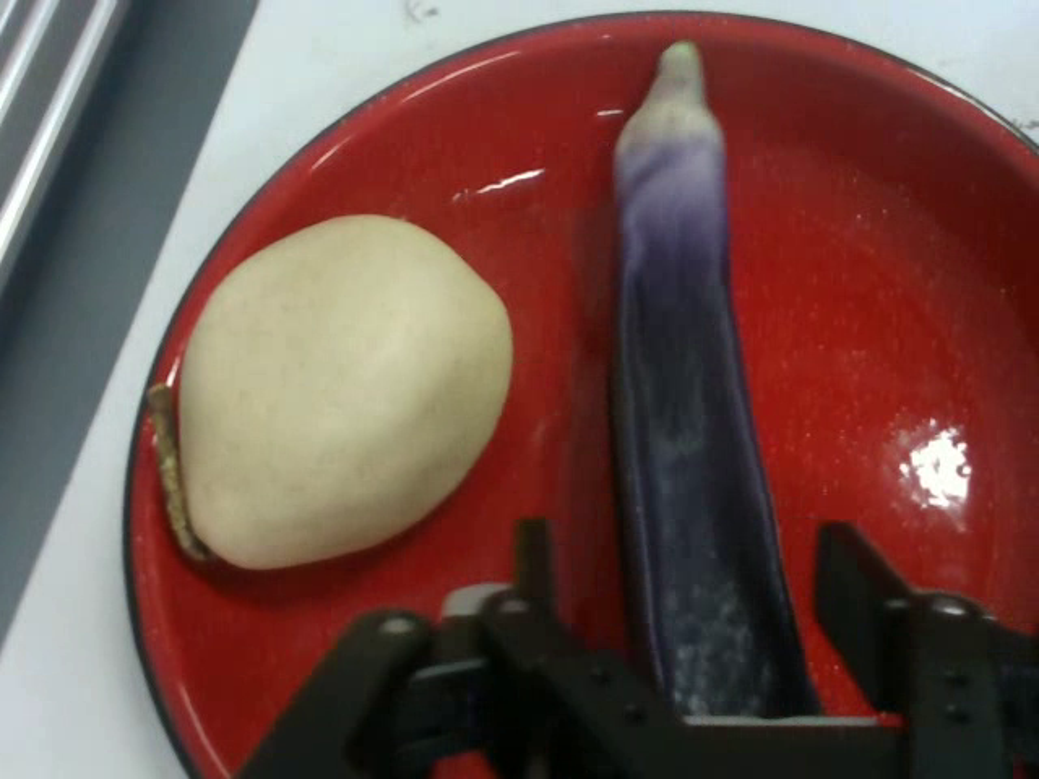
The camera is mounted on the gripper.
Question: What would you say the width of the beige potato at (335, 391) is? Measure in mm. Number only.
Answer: 86

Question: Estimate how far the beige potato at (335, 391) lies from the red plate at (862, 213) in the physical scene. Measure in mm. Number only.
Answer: 150

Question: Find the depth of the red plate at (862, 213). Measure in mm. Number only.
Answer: 264

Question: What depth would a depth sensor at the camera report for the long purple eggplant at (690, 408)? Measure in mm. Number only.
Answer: 223

